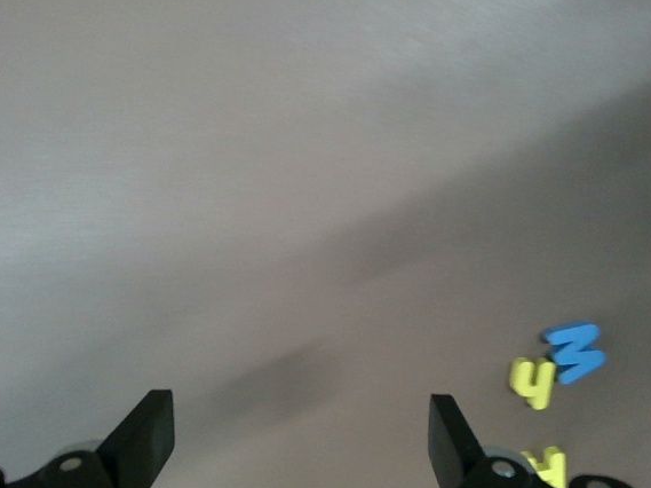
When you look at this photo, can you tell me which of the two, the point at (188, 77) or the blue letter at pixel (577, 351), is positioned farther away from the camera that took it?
blue letter at pixel (577, 351)
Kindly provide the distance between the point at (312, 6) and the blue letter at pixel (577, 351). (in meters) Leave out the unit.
0.258
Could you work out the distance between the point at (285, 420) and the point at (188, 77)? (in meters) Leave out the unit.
0.209
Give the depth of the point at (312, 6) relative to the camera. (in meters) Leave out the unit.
0.230
